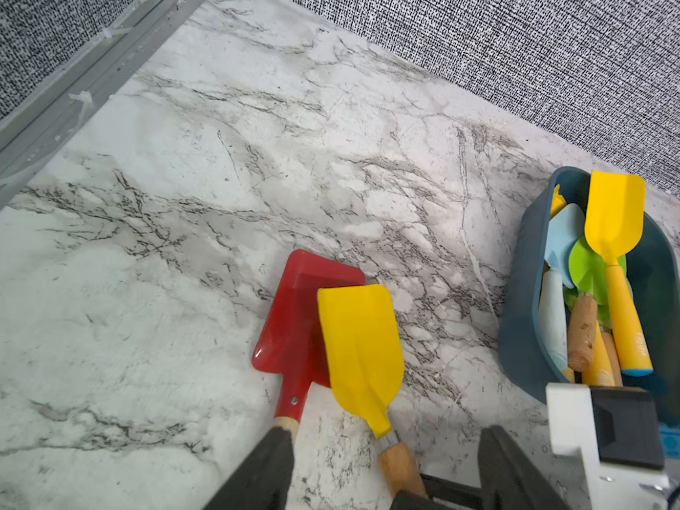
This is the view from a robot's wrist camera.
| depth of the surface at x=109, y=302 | 24 centimetres |
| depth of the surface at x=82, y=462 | 20 centimetres |
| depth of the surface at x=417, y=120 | 39 centimetres |
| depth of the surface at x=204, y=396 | 22 centimetres |
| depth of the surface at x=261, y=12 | 40 centimetres |
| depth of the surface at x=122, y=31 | 34 centimetres |
